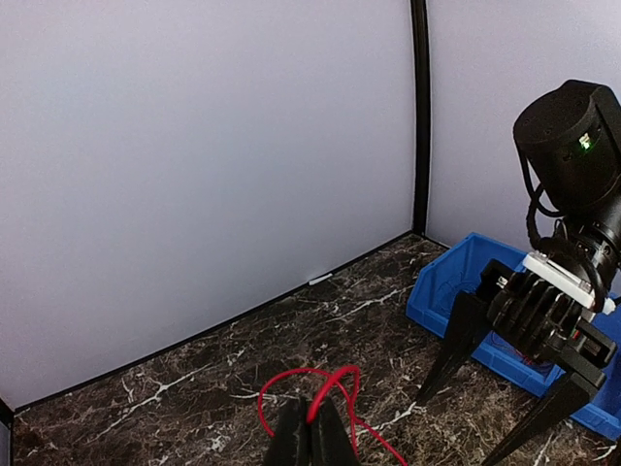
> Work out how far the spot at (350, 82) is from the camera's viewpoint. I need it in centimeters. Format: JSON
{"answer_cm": 67.3}
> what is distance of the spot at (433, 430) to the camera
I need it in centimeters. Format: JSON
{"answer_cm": 40.9}
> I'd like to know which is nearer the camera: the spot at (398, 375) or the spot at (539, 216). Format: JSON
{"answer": "spot at (398, 375)"}
